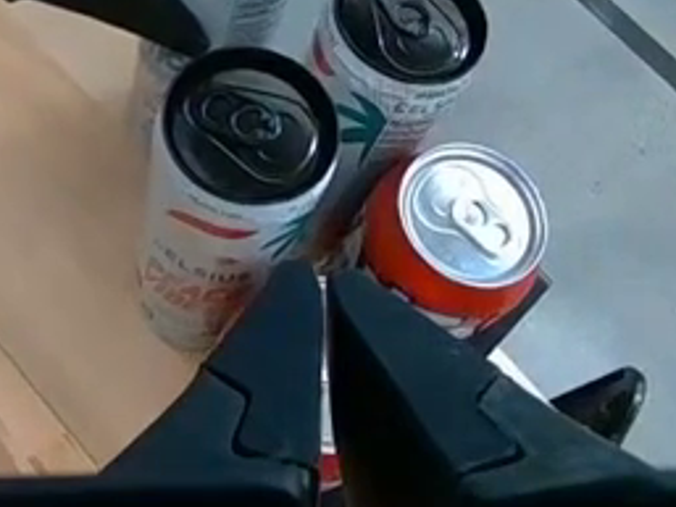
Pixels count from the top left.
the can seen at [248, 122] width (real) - 5.2 cm
